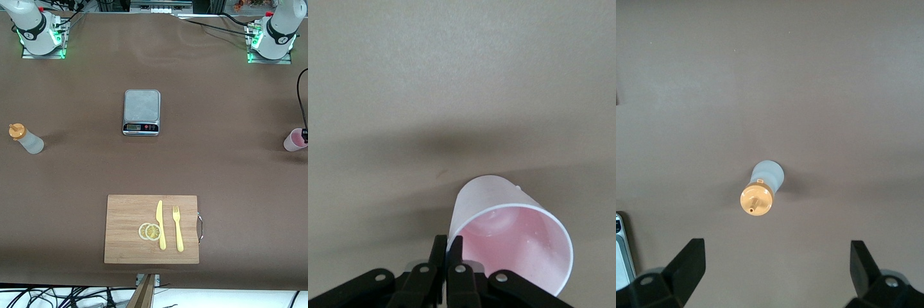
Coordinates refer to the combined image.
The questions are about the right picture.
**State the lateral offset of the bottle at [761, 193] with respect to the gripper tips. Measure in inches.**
1.7 in to the left

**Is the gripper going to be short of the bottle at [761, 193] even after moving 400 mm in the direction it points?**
no

